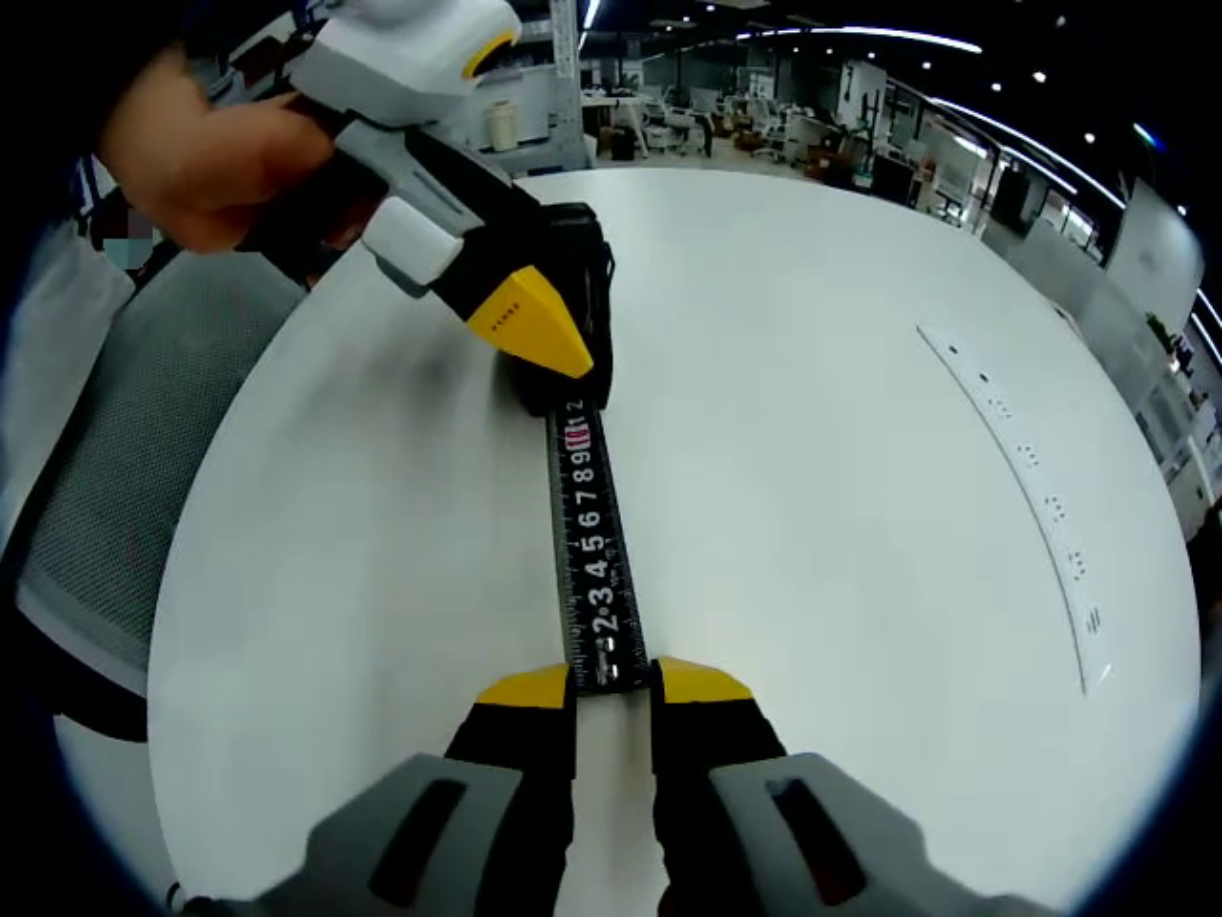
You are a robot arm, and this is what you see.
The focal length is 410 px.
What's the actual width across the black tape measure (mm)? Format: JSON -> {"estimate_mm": 23}
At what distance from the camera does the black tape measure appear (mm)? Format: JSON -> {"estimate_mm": 114}
